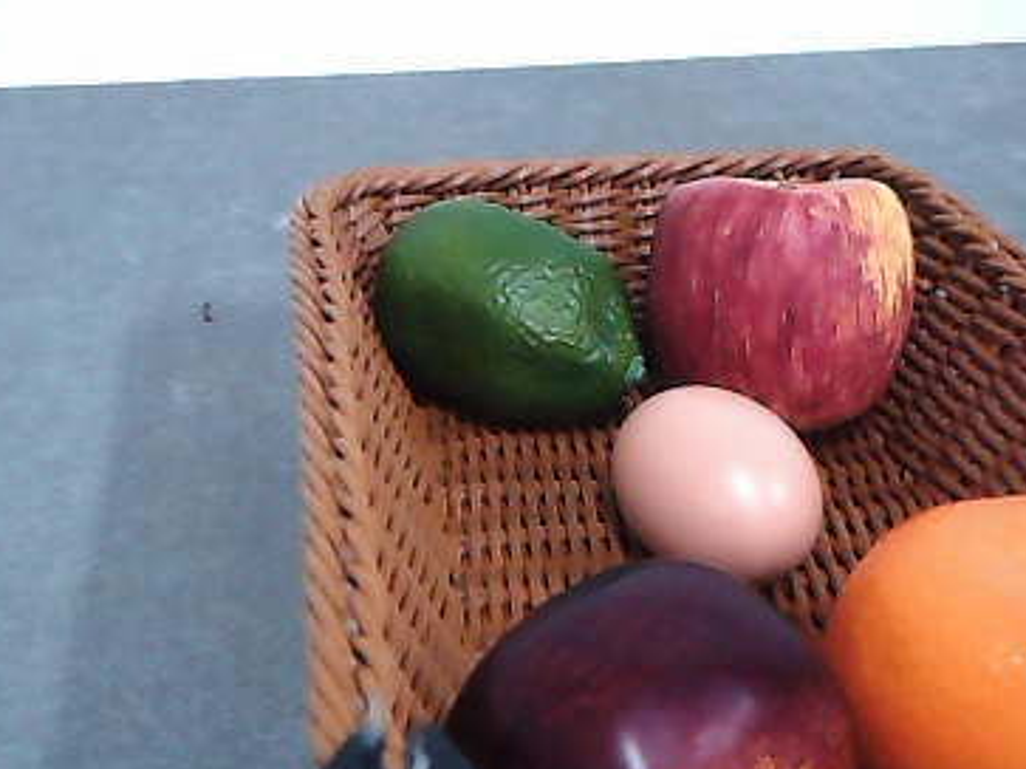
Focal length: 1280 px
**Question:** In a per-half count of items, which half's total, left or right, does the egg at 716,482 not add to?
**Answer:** Left

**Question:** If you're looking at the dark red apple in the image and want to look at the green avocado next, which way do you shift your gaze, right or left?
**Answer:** Left

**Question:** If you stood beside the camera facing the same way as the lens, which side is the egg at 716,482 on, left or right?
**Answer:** Right

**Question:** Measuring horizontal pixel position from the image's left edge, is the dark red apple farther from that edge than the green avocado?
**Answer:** Yes

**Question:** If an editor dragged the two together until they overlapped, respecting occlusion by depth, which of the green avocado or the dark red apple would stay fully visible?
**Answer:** The dark red apple

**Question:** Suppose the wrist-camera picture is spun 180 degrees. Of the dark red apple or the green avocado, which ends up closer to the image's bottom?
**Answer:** The green avocado

